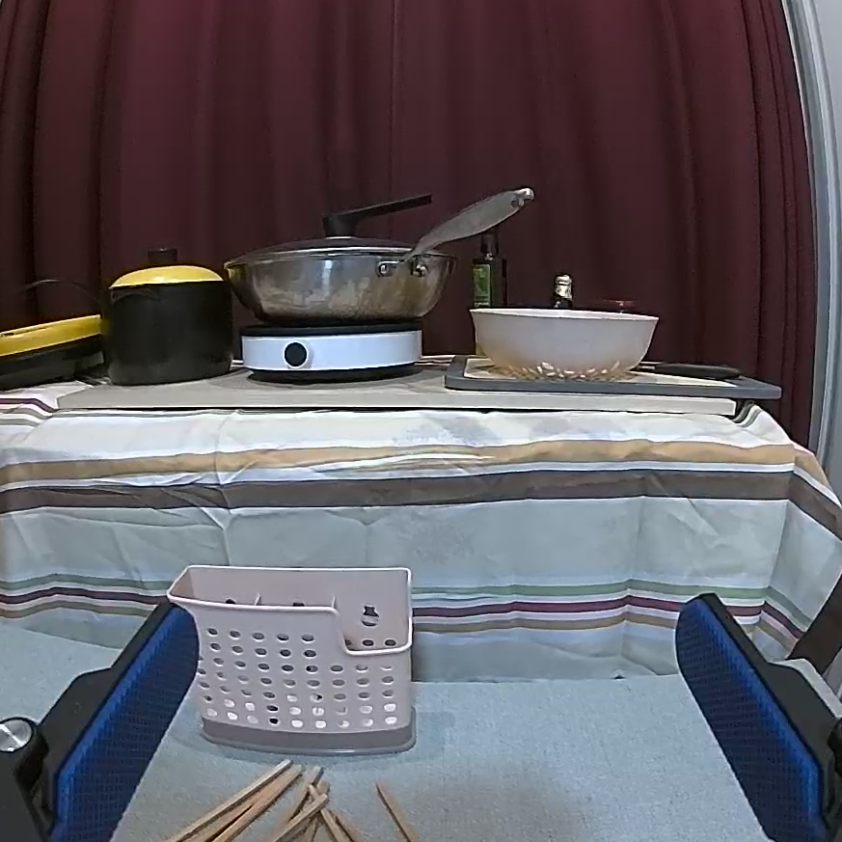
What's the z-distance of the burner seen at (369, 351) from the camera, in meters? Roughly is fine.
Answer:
0.72 m
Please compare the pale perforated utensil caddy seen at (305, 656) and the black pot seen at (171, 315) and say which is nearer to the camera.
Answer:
The pale perforated utensil caddy
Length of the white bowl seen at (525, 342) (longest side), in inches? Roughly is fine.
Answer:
8 in
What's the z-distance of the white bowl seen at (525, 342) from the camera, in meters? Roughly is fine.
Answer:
0.65 m
